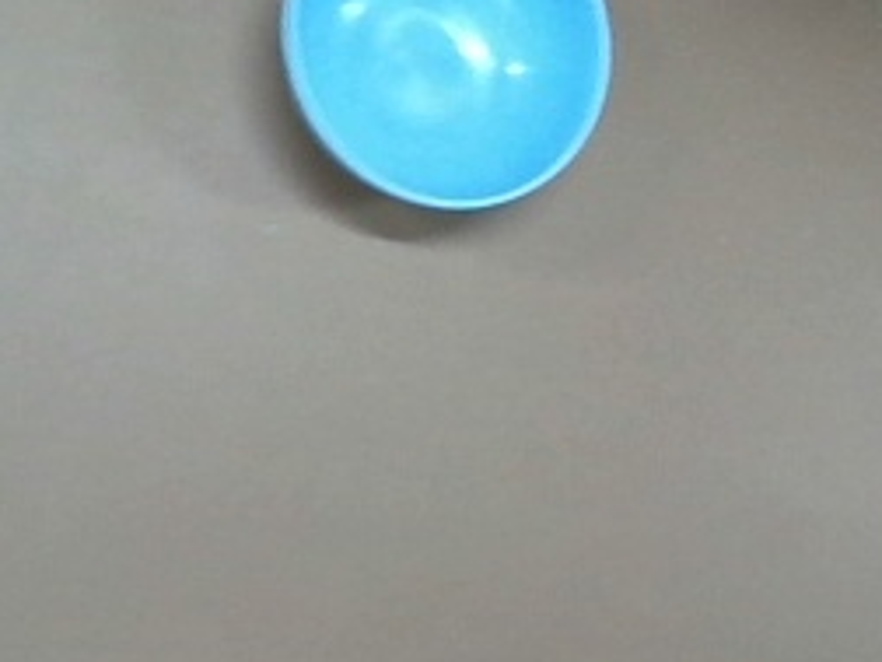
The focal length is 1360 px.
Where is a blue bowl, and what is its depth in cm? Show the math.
Location: (446, 43)
Edge pixels: (285, 38), (607, 38)
Size in pixels = 607 - 285 = 322 px
Real size: about 13.6 cm
Depth = focal length * real size / size in pixels = 1360 * 13.6 / 322 = 57.4 cm
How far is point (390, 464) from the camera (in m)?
0.584
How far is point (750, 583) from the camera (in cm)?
64.2
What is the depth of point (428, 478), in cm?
59.0
